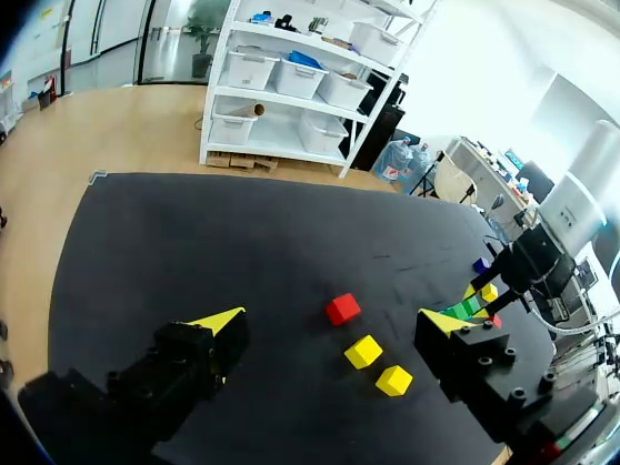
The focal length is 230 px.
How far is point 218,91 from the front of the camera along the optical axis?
3.552 feet

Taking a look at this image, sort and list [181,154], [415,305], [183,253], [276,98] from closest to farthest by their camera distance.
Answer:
[183,253]
[415,305]
[276,98]
[181,154]

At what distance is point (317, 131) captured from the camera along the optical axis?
1.491m

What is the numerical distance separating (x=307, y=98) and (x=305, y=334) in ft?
4.561

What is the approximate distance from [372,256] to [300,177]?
139.0 centimetres

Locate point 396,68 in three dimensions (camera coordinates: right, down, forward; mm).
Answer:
(540, -1081, 1179)

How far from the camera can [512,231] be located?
209.4 centimetres

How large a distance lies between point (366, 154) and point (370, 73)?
725 mm

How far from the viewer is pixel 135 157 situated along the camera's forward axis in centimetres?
125.0

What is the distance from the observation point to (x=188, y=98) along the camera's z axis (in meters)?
1.960

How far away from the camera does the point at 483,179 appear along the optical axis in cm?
236.6

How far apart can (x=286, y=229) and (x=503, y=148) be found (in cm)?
363.2

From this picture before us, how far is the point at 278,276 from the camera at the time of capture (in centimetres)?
31.1

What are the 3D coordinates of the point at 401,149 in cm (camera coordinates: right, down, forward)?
(80.5, -74.3, 187.2)

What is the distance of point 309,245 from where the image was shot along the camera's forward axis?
0.365 meters

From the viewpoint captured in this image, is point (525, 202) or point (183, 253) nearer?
point (183, 253)

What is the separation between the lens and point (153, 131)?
1467 millimetres

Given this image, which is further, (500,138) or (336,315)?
(500,138)

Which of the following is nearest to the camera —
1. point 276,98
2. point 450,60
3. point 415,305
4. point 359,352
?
point 359,352

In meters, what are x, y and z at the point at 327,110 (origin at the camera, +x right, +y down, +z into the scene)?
(0.097, -0.778, 1.345)

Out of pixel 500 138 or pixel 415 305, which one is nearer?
pixel 415 305

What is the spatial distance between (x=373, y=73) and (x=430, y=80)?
852mm

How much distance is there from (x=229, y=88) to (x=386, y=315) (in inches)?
52.59
